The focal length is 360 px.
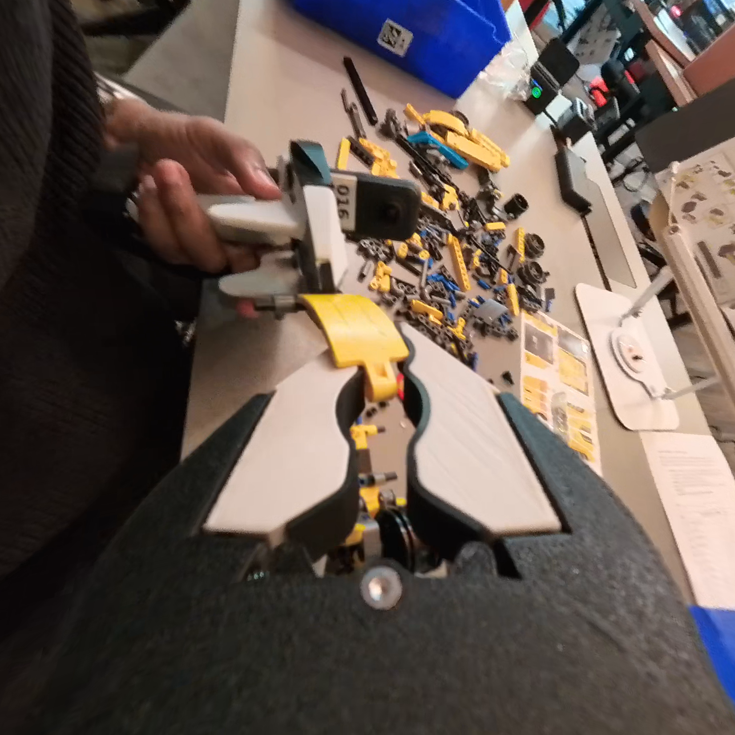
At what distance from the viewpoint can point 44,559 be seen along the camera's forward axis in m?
0.239

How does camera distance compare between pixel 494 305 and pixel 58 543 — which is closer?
pixel 58 543

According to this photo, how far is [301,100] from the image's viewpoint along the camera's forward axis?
39.2 cm

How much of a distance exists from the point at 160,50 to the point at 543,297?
2.966 ft

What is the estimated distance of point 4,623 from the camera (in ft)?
0.759

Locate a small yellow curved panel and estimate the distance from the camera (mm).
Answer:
(355,328), 121 mm

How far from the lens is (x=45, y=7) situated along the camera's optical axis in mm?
161

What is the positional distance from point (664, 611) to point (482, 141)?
1.939 ft

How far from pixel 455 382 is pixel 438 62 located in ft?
1.974

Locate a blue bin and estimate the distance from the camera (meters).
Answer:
[392, 14], 0.443 meters

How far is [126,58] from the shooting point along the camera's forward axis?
3.826 ft

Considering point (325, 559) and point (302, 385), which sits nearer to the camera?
point (302, 385)

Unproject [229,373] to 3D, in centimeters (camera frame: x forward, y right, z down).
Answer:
(26.0, -9.6, 0.4)

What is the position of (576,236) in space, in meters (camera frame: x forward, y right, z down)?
(0.582, 0.356, -0.224)

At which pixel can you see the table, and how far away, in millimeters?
(285, 87), 388 millimeters

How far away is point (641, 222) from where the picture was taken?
2.246 meters

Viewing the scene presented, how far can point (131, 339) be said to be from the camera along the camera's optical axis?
252 millimetres

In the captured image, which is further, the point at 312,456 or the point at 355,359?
the point at 355,359

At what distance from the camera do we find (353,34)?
0.467m

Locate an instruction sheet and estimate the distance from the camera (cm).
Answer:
(558,378), 42.5 cm

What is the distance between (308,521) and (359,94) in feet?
1.708
